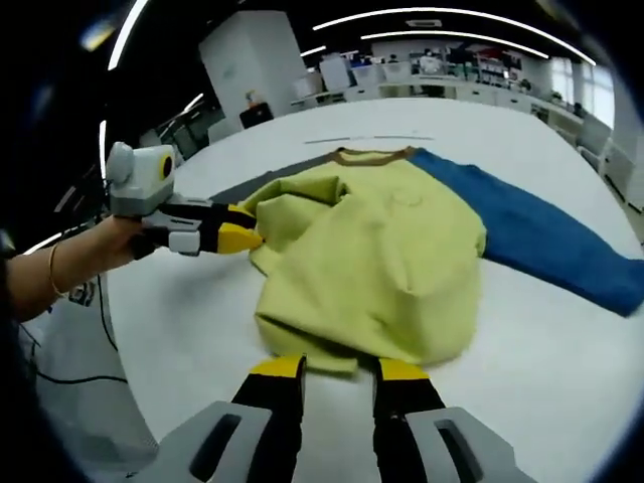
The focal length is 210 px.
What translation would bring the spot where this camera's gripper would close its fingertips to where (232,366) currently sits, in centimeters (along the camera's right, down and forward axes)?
(-8.8, 2.7, 0.7)

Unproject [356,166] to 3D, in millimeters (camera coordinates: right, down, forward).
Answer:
(32, -130, 278)

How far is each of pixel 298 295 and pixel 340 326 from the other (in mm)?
32

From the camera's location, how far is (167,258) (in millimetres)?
281

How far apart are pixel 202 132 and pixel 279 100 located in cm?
279.4

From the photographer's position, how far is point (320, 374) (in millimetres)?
119

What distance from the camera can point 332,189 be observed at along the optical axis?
0.645 feet

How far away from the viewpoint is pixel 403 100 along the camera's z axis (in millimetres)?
652

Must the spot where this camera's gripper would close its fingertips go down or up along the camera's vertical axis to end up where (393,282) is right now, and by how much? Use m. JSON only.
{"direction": "up", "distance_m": 0.043}

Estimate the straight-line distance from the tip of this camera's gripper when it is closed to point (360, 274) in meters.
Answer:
0.047

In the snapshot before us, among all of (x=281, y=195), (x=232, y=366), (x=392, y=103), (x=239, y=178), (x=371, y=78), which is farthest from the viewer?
(x=371, y=78)

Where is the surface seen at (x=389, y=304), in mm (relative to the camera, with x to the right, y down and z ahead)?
(31, 25, 115)

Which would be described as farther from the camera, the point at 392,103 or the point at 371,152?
the point at 392,103

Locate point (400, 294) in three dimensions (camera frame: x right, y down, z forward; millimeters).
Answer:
(36, 19, 110)

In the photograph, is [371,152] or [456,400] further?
[371,152]

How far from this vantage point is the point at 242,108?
2.215m

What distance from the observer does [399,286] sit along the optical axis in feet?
0.364

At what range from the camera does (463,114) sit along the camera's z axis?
16.29 inches

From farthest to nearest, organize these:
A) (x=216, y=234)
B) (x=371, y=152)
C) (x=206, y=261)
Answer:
(x=371, y=152) > (x=206, y=261) > (x=216, y=234)

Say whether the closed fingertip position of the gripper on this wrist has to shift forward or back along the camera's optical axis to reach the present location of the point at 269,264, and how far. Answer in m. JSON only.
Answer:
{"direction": "forward", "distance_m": 0.066}

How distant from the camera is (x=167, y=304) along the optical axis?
0.668 feet

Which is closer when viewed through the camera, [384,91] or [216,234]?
[216,234]

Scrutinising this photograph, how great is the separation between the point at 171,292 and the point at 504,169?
48.1 centimetres

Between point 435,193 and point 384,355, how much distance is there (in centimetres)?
17.0

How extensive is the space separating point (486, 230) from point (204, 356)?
0.259m

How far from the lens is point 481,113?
41.4cm

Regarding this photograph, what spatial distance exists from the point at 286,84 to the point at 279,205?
3.137 m
